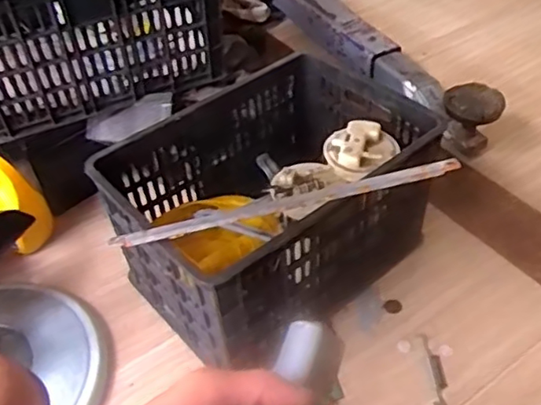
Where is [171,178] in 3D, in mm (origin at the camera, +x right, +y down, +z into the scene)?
(-175, -43, 1050)

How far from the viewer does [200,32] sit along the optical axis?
1079 mm

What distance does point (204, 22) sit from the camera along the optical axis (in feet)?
3.473

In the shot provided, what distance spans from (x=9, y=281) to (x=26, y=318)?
16.3 centimetres

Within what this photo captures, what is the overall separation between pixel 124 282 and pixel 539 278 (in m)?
0.740

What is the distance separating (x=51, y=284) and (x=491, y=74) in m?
1.168

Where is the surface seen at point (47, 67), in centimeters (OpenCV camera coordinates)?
(-37.6, -22.9, 100.1)

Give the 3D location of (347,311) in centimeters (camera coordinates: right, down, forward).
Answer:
(13.1, 18.8, 100.9)

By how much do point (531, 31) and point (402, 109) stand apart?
2.946 feet

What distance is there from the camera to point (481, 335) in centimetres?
96.1

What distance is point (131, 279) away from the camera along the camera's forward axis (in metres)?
1.072

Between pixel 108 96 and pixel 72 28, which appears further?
pixel 108 96

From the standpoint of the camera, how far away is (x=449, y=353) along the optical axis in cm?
94.6

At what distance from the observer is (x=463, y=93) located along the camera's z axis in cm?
123.5

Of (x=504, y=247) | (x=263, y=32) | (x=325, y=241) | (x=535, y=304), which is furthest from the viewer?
(x=263, y=32)

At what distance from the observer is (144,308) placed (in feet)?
3.425

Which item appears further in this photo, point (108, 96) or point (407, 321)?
point (108, 96)

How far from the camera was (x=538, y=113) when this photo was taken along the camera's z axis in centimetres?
138.1

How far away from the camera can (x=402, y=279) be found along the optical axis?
105.2 centimetres

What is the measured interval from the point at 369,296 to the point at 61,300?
0.532 m

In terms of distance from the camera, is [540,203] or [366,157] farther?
[540,203]

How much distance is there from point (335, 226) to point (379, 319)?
0.212m

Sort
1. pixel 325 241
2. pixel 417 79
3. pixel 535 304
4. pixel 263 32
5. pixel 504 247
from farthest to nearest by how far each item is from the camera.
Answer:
pixel 263 32 > pixel 417 79 > pixel 504 247 > pixel 535 304 > pixel 325 241
